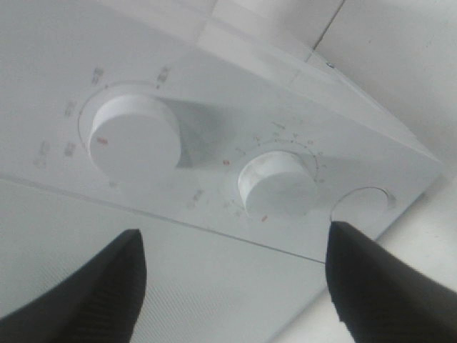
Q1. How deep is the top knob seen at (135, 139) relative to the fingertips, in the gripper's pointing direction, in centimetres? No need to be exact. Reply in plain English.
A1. About 4cm.

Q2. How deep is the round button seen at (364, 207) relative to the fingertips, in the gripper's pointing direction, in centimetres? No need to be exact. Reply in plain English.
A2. About 8cm.

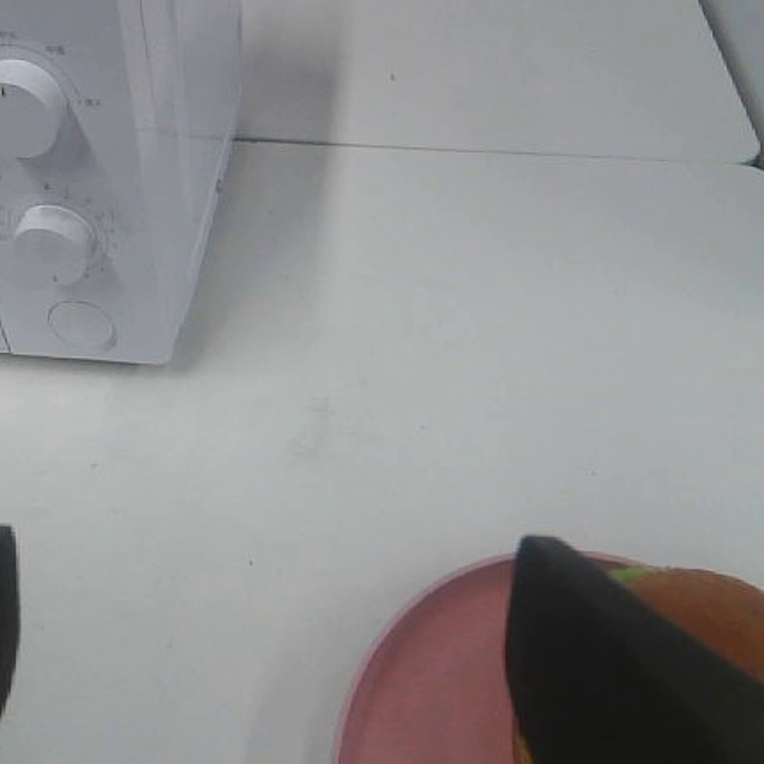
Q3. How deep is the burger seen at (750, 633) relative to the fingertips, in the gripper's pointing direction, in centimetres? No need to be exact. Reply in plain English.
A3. About 13cm.

